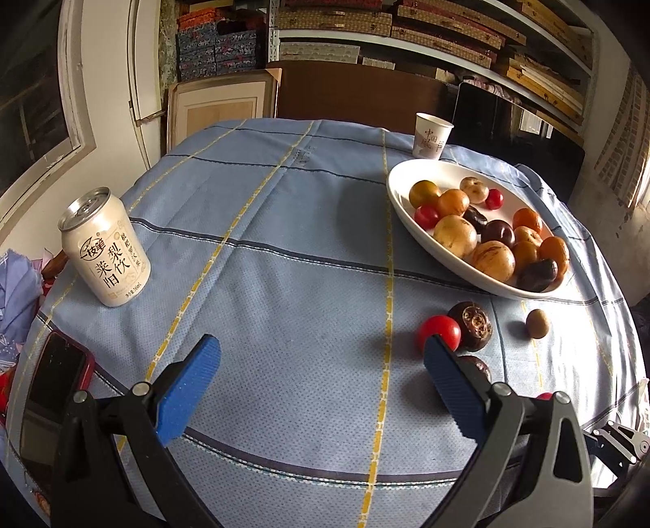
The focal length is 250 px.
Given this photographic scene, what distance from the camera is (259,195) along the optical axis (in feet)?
0.921

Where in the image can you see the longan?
(537, 323)

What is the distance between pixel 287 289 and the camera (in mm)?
196

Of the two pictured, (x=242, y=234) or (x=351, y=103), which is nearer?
(x=242, y=234)

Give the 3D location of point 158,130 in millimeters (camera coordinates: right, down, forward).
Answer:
(-947, -797, 1059)

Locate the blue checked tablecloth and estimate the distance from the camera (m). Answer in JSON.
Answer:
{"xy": [284, 244], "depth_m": 0.229}

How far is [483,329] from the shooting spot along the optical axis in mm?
154

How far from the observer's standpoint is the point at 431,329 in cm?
14.9

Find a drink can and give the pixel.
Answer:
(105, 248)

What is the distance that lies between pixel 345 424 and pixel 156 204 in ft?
1.015

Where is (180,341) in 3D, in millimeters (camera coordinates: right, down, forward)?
(-103, 54, 157)

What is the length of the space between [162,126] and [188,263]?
145.1 centimetres

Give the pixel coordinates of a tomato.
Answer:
(440,329)

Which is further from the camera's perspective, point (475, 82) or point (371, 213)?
point (475, 82)

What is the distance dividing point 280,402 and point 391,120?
1.267m

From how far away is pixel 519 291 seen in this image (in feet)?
0.526

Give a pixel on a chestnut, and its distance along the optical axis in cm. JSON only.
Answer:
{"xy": [473, 325], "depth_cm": 15.7}

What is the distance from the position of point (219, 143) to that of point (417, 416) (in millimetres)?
491

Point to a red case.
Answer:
[53, 382]

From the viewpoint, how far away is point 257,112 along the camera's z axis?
3.364ft

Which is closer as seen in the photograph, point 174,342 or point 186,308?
point 174,342

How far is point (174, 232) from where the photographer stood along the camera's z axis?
0.766 ft

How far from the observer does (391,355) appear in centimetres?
16.3
